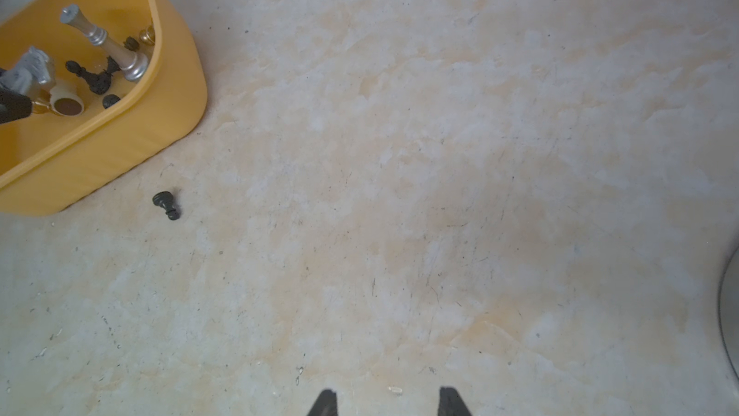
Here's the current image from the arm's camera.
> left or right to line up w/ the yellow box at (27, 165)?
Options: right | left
left
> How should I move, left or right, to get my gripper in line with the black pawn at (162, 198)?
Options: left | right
left
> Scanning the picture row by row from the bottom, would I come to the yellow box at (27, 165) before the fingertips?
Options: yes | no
no
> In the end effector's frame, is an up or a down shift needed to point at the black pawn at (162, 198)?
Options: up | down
down
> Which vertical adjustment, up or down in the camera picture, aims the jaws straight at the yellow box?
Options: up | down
up
